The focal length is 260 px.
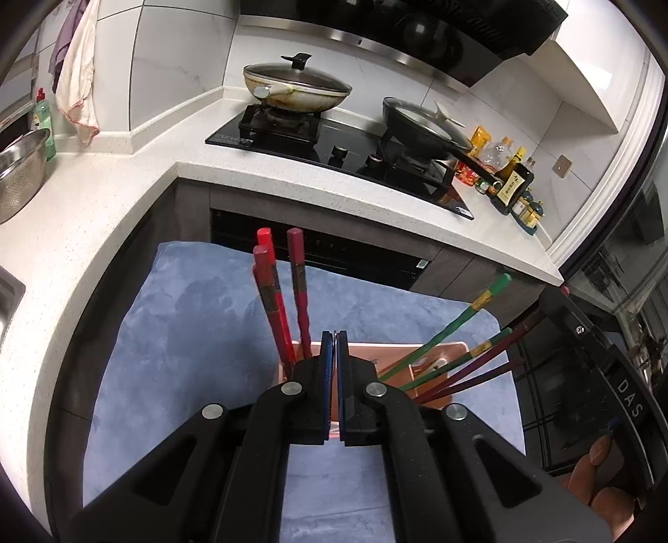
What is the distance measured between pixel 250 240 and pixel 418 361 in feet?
1.69

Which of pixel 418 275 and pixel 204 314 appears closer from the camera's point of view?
pixel 204 314

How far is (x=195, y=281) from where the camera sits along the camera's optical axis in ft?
1.13

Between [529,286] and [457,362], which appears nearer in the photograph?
[457,362]

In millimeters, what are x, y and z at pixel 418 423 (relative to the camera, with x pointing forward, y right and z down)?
(62, 24, 44)

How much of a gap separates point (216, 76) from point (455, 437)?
1.08m

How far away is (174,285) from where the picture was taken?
1.074 ft

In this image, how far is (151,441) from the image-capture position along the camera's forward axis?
0.621ft

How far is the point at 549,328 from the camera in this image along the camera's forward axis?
81.0 centimetres

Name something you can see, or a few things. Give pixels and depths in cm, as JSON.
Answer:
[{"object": "pink holder", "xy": [417, 349], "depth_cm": 22.4}]

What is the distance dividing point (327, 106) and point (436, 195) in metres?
0.40

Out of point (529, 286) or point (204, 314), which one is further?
point (529, 286)

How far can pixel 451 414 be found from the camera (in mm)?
65

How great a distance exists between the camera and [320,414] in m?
0.07

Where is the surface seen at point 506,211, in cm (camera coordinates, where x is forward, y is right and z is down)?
(85.8, 69.9, -24.1)

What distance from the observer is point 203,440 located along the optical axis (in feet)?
0.18

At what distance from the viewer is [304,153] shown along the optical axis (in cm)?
58.8

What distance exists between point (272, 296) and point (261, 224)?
49.5 cm
